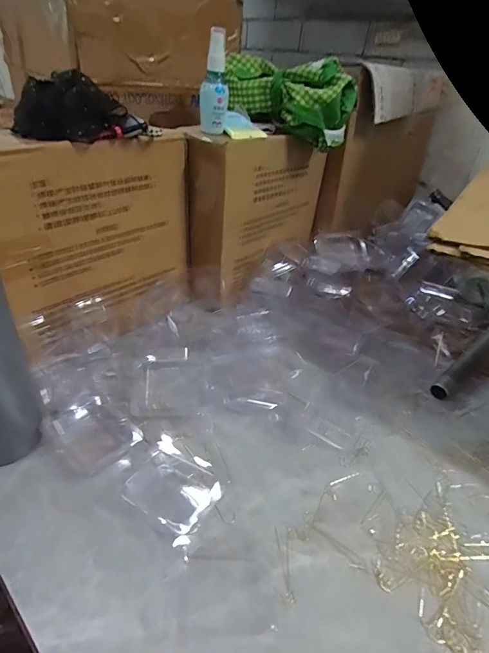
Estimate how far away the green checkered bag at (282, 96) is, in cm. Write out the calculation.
Endpoints: (228, 102), (356, 102)
Physical size ≈ 20.0 cm
Size in pixels = 356 - 228 = 128 px
Focal length ≈ 380 px
Distance from the camera = focal length · physical size / size in pixels = 380 · 20.0 / 128 = 59.4 cm
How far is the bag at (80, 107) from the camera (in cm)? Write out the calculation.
Endpoints: (13, 117), (147, 125)
Physical size ≈ 15.1 cm
Size in pixels = √((147 - 13)² + (125 - 117)²) = 134 px
Distance from the camera = focal length · physical size / size in pixels = 380 · 15.1 / 134 = 42.8 cm
